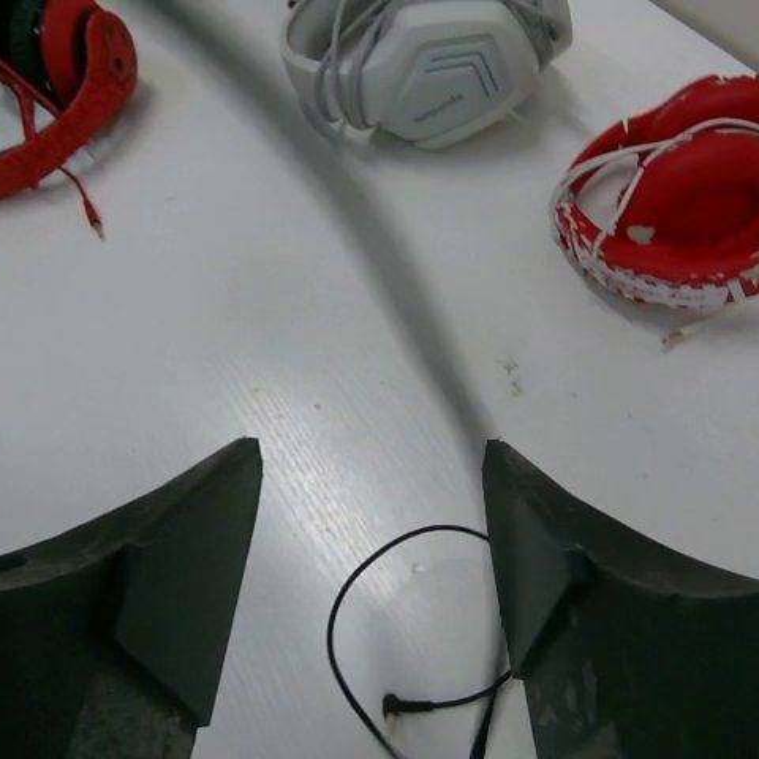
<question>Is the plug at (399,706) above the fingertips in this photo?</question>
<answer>no</answer>
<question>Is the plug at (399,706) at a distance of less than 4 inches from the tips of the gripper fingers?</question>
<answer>no</answer>
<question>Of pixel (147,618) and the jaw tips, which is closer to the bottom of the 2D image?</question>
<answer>pixel (147,618)</answer>
